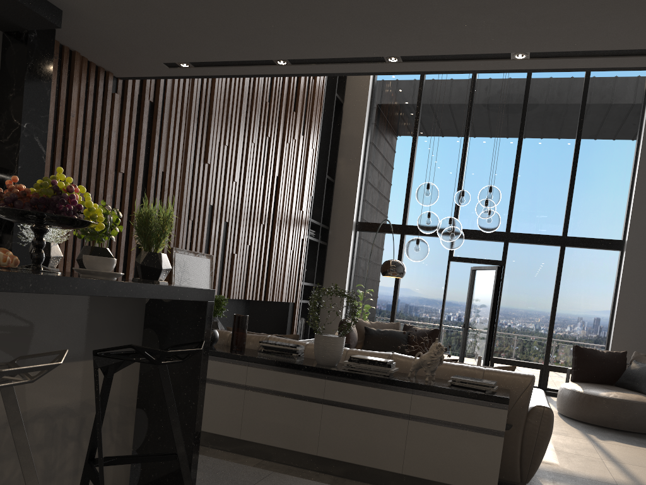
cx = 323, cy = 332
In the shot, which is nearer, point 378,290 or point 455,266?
point 378,290

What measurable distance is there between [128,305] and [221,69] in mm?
2359

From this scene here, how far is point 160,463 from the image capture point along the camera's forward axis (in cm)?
233

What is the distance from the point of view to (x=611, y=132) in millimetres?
8527

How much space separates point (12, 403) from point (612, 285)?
29.4 ft

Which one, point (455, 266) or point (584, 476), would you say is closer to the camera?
point (584, 476)

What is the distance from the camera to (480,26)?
9.37 ft

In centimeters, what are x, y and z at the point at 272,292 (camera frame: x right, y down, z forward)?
(-68, -54, 747)

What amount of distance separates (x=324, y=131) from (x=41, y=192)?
7983mm

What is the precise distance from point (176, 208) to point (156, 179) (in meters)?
0.39

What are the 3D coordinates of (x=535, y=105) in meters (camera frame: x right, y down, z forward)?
(3.42, -3.64, 8.87)

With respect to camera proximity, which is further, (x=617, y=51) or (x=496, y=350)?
(x=496, y=350)

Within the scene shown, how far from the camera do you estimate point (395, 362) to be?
3.92 metres

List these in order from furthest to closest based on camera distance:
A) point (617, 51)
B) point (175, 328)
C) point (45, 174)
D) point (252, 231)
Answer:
1. point (252, 231)
2. point (45, 174)
3. point (617, 51)
4. point (175, 328)

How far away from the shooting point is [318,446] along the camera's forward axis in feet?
12.1

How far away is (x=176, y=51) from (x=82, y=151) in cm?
103

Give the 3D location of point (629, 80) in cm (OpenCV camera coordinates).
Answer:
(468, -384, 843)

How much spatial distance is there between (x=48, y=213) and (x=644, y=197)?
8.69 metres

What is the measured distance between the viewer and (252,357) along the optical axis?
12.5 ft

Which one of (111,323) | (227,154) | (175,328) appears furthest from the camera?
(227,154)

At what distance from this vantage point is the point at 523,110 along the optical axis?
8828 mm

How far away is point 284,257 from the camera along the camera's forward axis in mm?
7677

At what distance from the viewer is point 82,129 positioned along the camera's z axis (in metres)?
3.99
